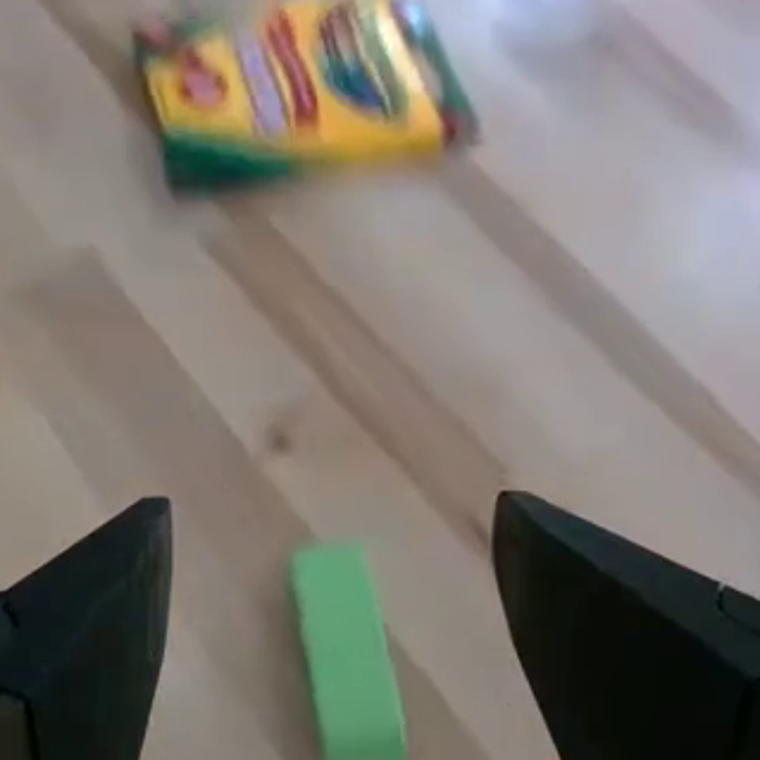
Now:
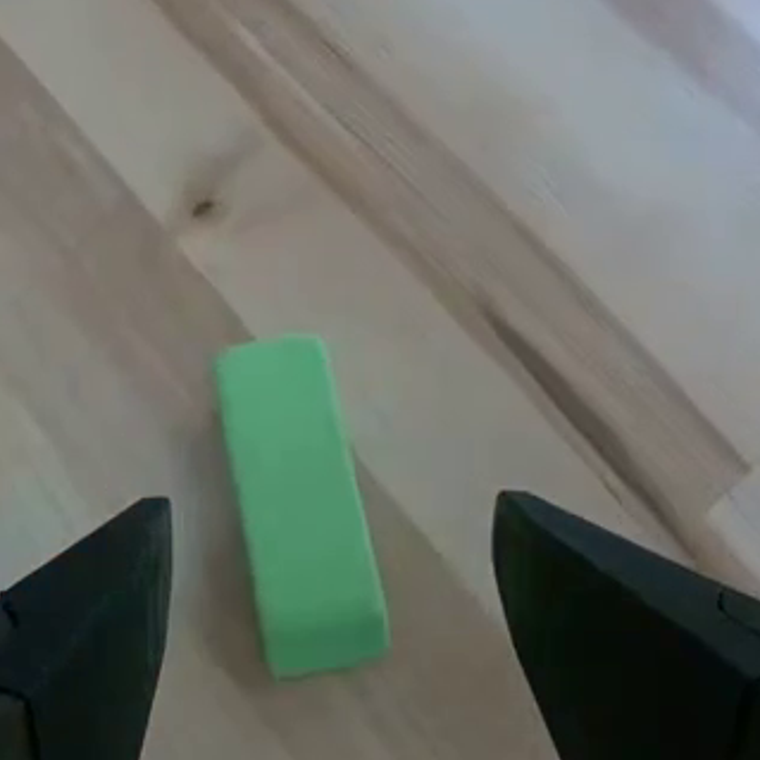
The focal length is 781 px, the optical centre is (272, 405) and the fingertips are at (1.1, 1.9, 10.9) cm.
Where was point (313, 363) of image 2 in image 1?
[358, 567]
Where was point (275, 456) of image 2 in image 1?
[333, 626]
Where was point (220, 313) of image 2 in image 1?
[293, 520]
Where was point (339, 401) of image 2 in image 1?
[377, 596]
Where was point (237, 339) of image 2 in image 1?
[305, 540]
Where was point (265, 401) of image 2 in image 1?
[327, 587]
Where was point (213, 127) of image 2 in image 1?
[287, 385]
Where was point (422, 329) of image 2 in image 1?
[432, 539]
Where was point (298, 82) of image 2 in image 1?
[347, 355]
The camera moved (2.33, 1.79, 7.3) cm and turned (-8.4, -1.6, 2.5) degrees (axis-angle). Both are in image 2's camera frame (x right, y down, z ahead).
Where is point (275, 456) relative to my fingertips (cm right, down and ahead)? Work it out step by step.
In image 1: (333, 626)
Lens distortion: small
Corrected for the turn = (333, 626) rotated by (8.4, 1.6, -2.5) degrees = (360, 504)
Parallax in x = 360 - 275 = 85 px
Pixels from centre = 360 - 272 = 88 px
Depth = (focal length * move right - pixels from centre * move ahead) / parallax = (781 * 2.33 - 88 * 7.3) / 85 = (1819.73 - 642.4) / 85 = 1177.33 / 85 = 13.9 cm
Right of the camera = (x - centre x) * depth / focal length = (275 - 272) * 13.9 / 781 = 0.1 cm
Down from the camera = (y - centre y) * depth / focal length = (456 - 405) * 13.9 / 781 = 0.9 cm
From the fingertips = (right, down, depth) - fingertips = (0.1, 0.9, 13.9) - (1.1, 1.9, 10.9) = (-1.0, -1.0, 3.0) cm
Is that point where the fingertips would close? no
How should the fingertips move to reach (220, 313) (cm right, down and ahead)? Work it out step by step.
In image 1: (293, 520)
Lens distortion: small
Corrected for the turn = (293, 520) rotated by (8.4, 1.6, -2.5) degrees = (317, 403)
Parallax in x = 317 - 220 = 97 px
Pixels from centre = 317 - 272 = 45 px
Depth = (focal length * move right - pixels from centre * move ahead) / parallax = (781 * 2.33 - 45 * 7.3) / 97 = (1819.73 - 328.5) / 97 = 1491.23 / 97 = 15.4 cm
Right of the camera = (x - centre x) * depth / focal length = (220 - 272) * 15.4 / 781 = -1.0 cm
Down from the camera = (y - centre y) * depth / focal length = (313 - 405) * 15.4 / 781 = -1.8 cm
From the fingertips = (right, down, depth) - fingertips = (-1.0, -1.8, 15.4) - (1.1, 1.9, 10.9) = (-2.1, -3.7, 4.5) cm
Is that point where the fingertips would close? no
